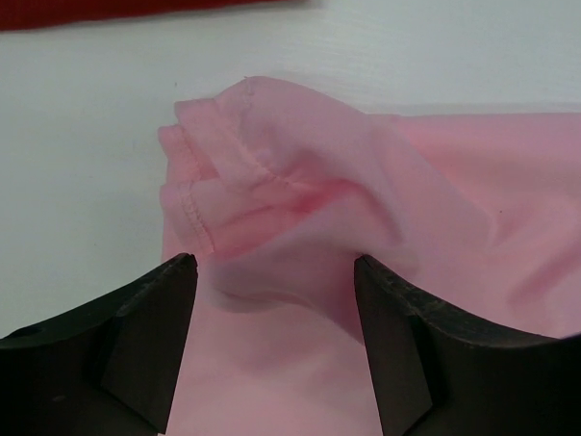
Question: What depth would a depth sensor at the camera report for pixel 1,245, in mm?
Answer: 228 millimeters

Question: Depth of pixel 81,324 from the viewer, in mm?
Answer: 80 millimeters

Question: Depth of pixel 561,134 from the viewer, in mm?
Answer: 168 millimeters

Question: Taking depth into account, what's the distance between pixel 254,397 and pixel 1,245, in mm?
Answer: 179 millimeters

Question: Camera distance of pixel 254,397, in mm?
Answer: 204 millimeters

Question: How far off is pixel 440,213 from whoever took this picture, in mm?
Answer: 170 millimeters

